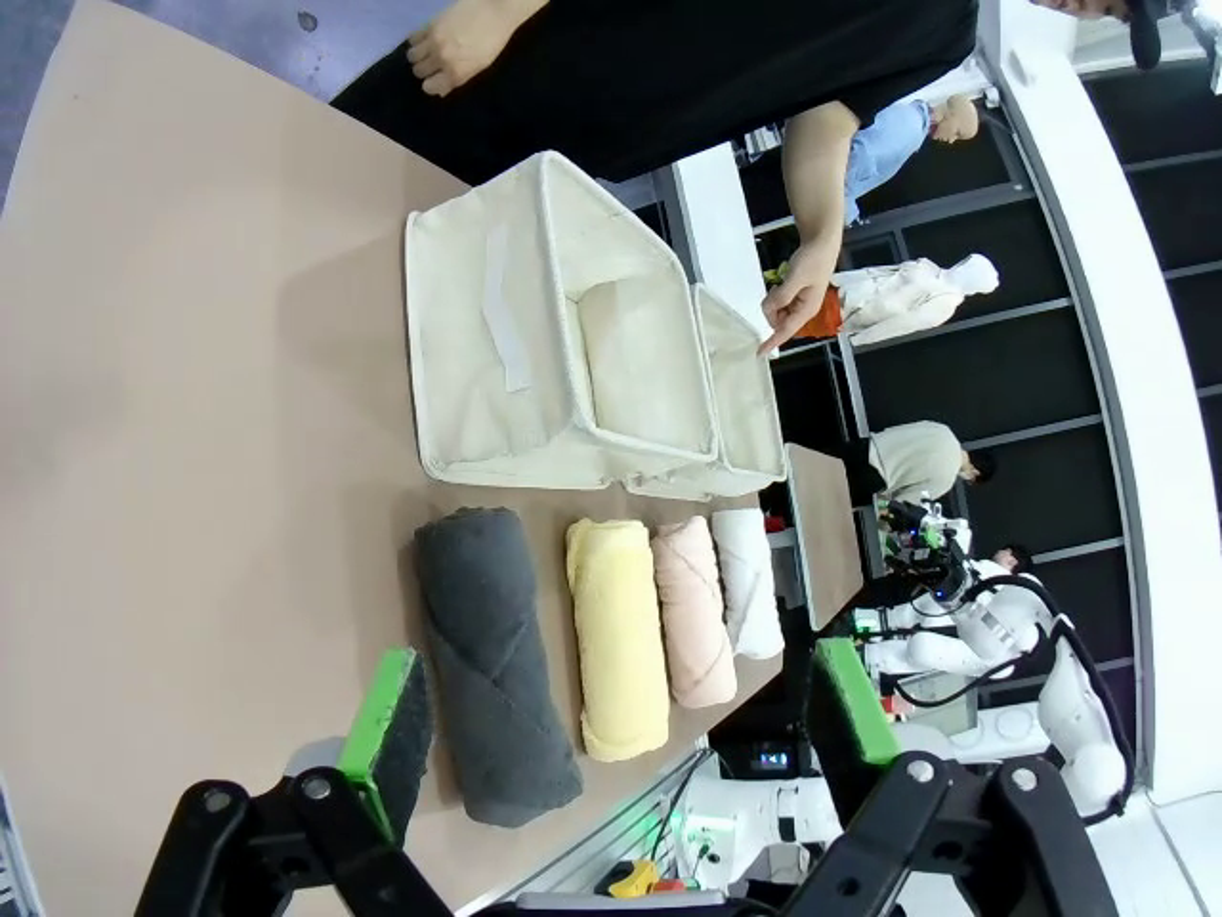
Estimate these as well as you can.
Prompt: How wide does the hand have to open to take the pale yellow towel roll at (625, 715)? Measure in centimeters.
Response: approx. 7.1 centimeters

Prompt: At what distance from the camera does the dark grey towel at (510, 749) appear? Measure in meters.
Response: approx. 0.408 meters

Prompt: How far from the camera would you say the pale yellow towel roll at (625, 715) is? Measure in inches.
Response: approx. 22.4 inches

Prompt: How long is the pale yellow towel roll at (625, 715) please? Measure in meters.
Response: approx. 0.208 meters

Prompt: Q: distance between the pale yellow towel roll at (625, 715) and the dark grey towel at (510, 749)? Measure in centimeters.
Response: approx. 18.0 centimeters

